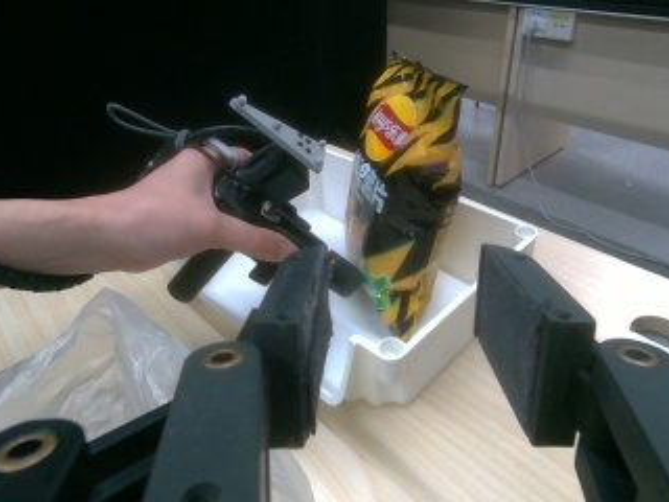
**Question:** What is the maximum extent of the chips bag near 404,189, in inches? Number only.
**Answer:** 7.6

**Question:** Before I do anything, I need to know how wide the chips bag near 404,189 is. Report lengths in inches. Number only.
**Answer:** 3.4

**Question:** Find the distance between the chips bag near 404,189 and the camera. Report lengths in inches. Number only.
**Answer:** 13.1

